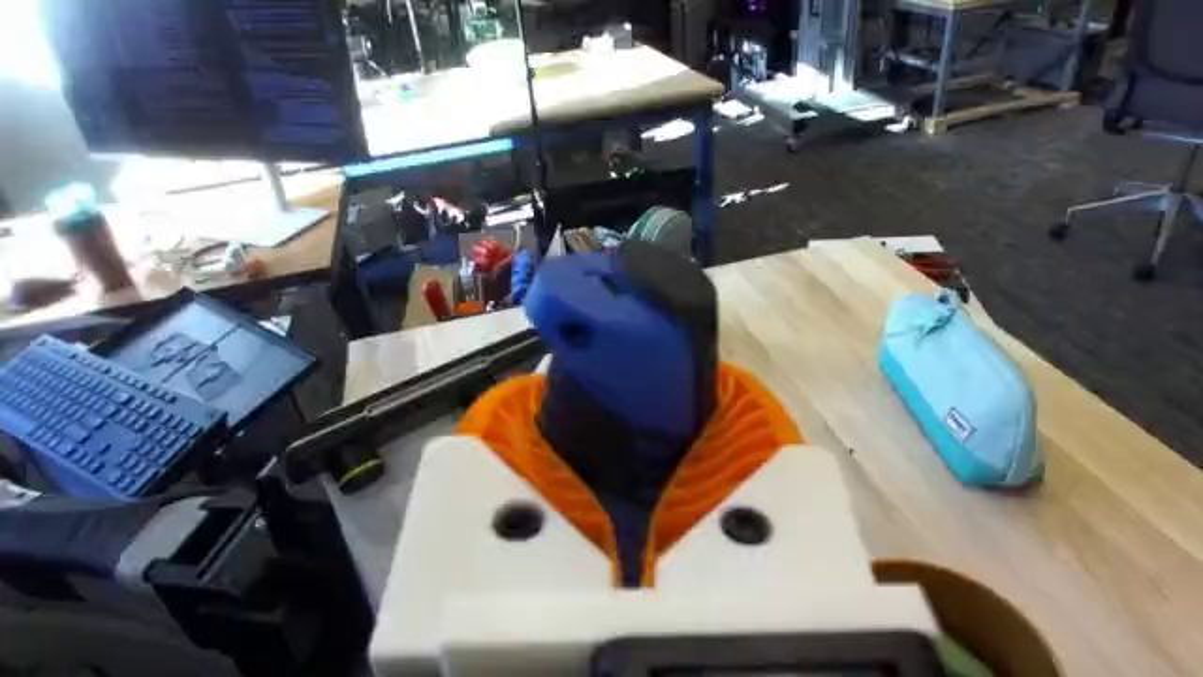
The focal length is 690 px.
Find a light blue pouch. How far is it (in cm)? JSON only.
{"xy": [959, 382], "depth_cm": 63.9}
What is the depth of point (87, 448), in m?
0.782
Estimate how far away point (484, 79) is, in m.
2.780
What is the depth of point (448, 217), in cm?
282.2
